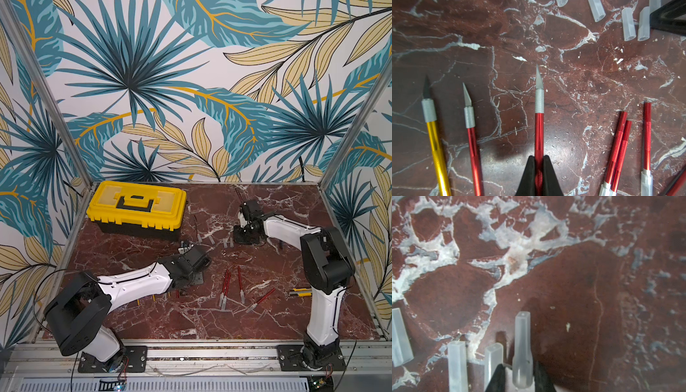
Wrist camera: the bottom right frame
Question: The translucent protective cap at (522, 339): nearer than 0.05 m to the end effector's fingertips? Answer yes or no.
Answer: Yes.

